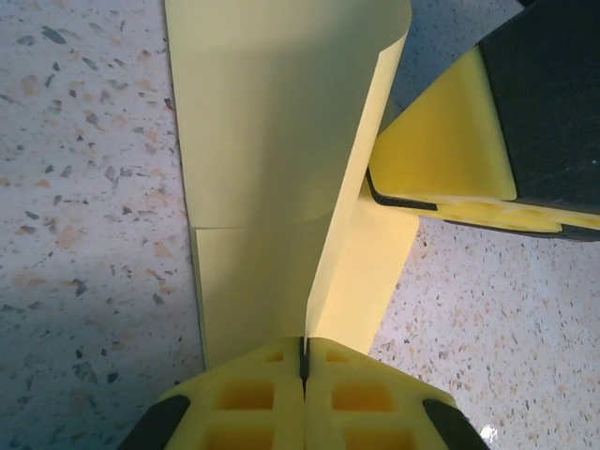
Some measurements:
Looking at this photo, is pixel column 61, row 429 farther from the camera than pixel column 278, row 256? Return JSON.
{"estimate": false}

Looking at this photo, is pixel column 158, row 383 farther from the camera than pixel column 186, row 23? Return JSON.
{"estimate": false}

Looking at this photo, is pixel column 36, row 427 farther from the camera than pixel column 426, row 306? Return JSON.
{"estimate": false}

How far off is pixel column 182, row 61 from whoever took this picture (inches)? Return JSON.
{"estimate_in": 4.1}

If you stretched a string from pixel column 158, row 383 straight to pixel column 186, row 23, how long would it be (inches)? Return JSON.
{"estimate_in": 3.9}

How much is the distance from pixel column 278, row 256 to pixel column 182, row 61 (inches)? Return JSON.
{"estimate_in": 2.5}

